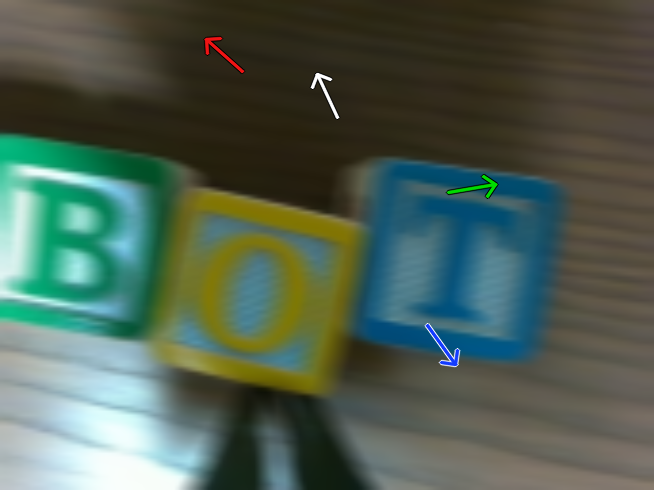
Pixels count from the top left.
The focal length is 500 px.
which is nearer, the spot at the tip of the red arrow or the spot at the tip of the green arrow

The spot at the tip of the green arrow.

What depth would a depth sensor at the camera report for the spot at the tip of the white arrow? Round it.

11 centimeters.

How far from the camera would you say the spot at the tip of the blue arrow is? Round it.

12 centimeters.

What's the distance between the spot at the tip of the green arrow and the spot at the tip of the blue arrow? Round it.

5 centimeters.

